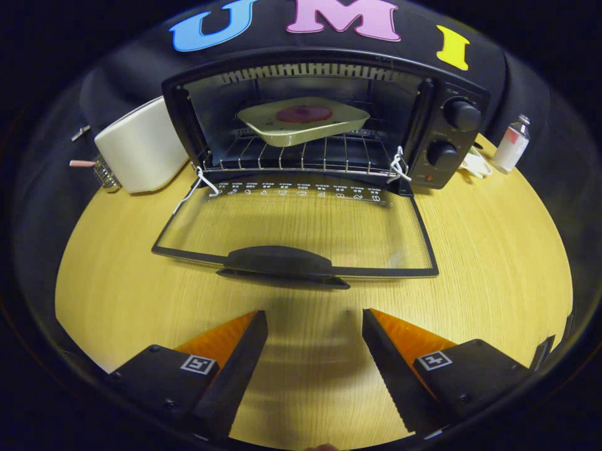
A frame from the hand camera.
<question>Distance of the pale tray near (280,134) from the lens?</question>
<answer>approx. 7.5in</answer>
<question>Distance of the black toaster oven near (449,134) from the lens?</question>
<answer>approx. 5.8in</answer>
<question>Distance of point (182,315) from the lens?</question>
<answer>approx. 6.7in</answer>
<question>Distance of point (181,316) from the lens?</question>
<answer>approx. 6.7in</answer>
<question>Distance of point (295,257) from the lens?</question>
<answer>approx. 6.2in</answer>
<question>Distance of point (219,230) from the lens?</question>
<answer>approx. 9.1in</answer>
